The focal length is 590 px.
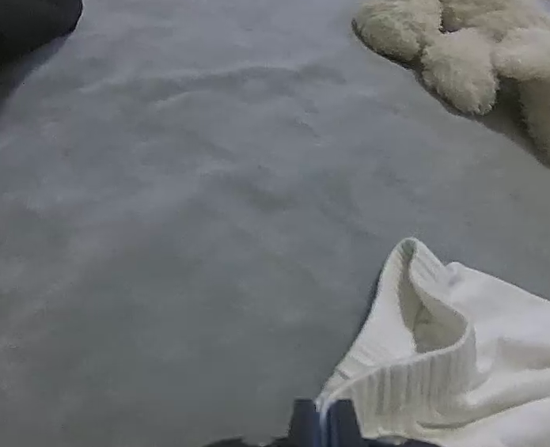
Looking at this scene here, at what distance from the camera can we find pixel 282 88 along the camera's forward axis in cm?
36.4

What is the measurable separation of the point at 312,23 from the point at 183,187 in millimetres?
271

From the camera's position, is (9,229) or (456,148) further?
(456,148)

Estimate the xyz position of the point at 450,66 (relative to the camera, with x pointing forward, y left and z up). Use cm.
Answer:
(44.9, -13.9, 12.9)

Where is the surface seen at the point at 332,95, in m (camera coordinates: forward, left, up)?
(0.381, -0.037, 0.085)

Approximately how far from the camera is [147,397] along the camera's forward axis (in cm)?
17.8

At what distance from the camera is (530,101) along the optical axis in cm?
46.3

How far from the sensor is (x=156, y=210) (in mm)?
242

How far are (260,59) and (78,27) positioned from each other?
0.122 m

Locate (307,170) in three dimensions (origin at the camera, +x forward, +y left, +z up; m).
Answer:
(0.305, -0.017, 0.028)

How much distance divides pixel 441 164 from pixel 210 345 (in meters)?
0.230

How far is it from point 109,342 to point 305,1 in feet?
1.341

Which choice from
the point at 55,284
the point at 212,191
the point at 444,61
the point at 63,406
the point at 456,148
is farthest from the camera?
the point at 444,61

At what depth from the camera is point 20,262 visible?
0.198 m

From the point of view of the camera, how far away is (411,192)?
1.083 ft

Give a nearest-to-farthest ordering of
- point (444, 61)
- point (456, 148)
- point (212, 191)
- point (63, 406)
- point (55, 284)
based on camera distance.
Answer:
1. point (63, 406)
2. point (55, 284)
3. point (212, 191)
4. point (456, 148)
5. point (444, 61)

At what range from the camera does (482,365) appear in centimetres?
22.7

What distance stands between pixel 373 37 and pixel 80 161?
1.060ft

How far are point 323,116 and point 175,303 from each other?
0.184m

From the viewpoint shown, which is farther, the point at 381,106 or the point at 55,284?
the point at 381,106

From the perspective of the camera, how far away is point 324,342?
0.223 meters

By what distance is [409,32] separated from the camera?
0.476 m
